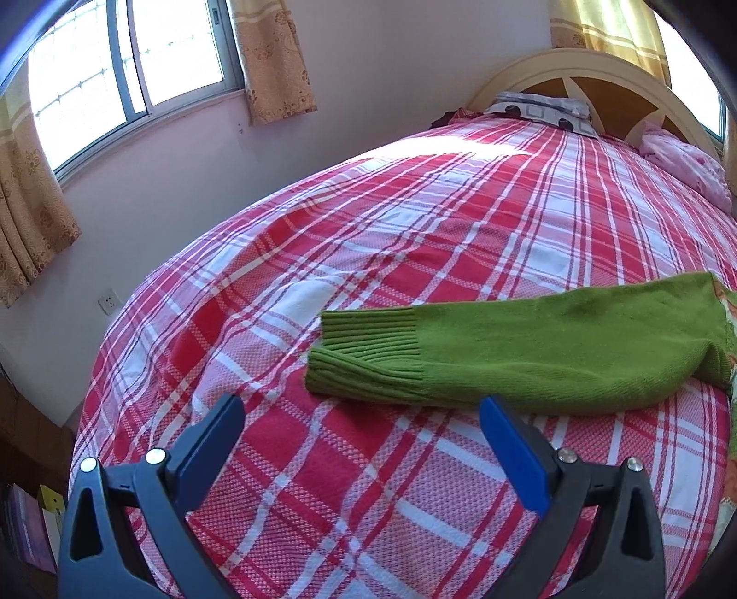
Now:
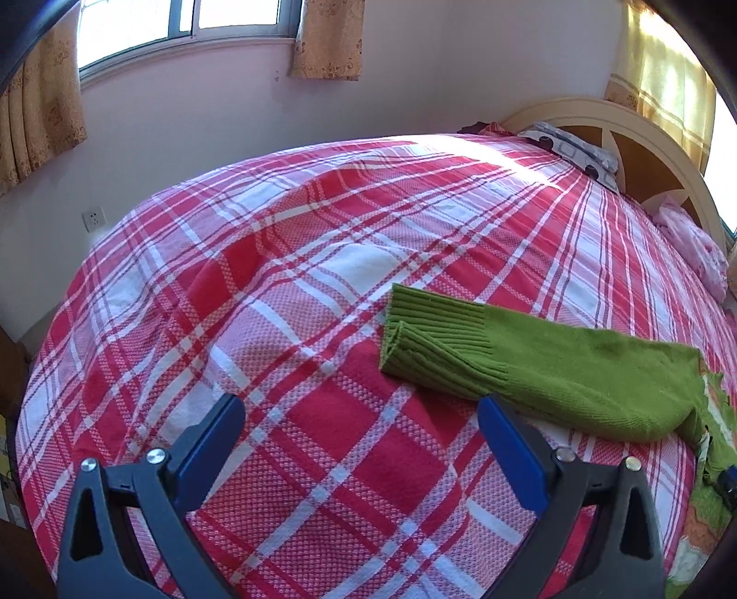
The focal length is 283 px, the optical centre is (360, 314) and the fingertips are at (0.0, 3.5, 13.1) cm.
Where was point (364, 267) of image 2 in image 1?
[304, 301]
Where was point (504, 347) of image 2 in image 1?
[433, 344]
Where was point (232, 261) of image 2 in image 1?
[201, 325]
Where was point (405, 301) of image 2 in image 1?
[332, 324]
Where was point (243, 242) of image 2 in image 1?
[206, 306]
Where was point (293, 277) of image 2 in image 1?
[248, 325]
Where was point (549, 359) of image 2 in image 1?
[494, 343]
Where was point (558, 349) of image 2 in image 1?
[508, 329]
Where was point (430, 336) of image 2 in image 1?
[343, 352]
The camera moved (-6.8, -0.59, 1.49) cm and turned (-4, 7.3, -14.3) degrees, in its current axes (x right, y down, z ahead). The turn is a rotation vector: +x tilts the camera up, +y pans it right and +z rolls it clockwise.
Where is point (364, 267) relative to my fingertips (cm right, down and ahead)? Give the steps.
Same point in image 1: (304, 301)
Lens distortion: small
Corrected for the turn = (304, 301) rotated by (4, -7.3, 14.3) degrees = (273, 262)
Disparity in x = 273 - 364 = -91 px
Pixels from centre = 273 - 360 = -87 px
Depth = (focal length × move right - pixels from centre × move ahead) / disparity = (283 × (-6.8) - (-87) × 1.49) / (-91) = (-1924.4 - (-129.63)) / (-91) = -1794.77 / (-91) = 19.7 cm
Right of the camera = (x - centre x) × depth / focal length = (364 - 360) × 19.7 / 283 = 0.3 cm
Down from the camera = (y - centre y) × depth / focal length = (267 - 314) × 19.7 / 283 = -3.3 cm
From the fingertips = (right, down, depth) - fingertips = (0.3, -3.3, 19.7) - (0.0, 3.5, 13.1) = (0.3, -6.8, 6.6) cm
Between the fingers? no
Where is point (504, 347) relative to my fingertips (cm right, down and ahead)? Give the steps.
Same point in image 1: (433, 344)
Lens distortion: too large to triangulate
Estimated depth ≈ 15.6 cm
Right of the camera ≈ 8.8 cm
Down from the camera ≈ 2.0 cm
From the fingertips = (right, down, depth) - fingertips = (8.8, 2.0, 15.6) - (0.0, 3.5, 13.1) = (8.8, -1.5, 2.5) cm
Between the fingers? no
